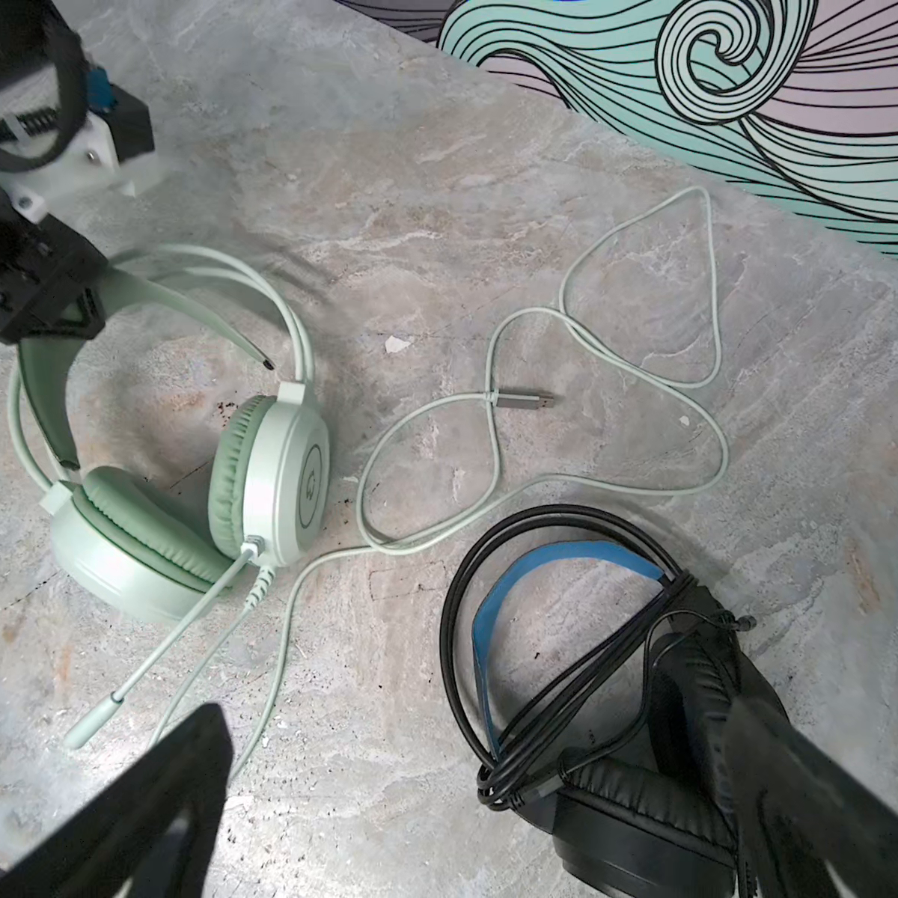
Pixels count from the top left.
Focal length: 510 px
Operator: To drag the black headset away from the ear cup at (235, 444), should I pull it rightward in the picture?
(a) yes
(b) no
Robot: (a)
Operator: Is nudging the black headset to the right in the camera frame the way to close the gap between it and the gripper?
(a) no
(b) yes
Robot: (a)
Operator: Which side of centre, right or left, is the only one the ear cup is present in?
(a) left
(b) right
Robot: (a)
